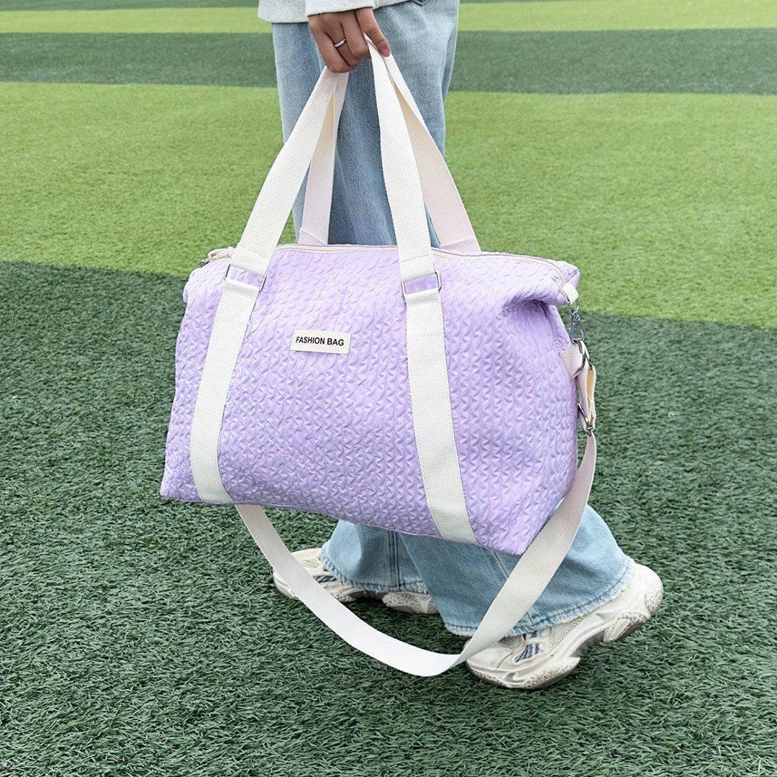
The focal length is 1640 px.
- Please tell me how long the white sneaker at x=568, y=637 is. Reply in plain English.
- The span of the white sneaker at x=568, y=637 along its longest direction is 0.8 feet.
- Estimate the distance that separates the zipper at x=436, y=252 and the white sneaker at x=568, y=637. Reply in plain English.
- The actual distance between the zipper at x=436, y=252 and the white sneaker at x=568, y=637 is close to 1.8 feet.
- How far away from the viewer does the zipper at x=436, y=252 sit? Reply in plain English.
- Seen from the camera, the zipper at x=436, y=252 lies at a depth of 5.7 feet.
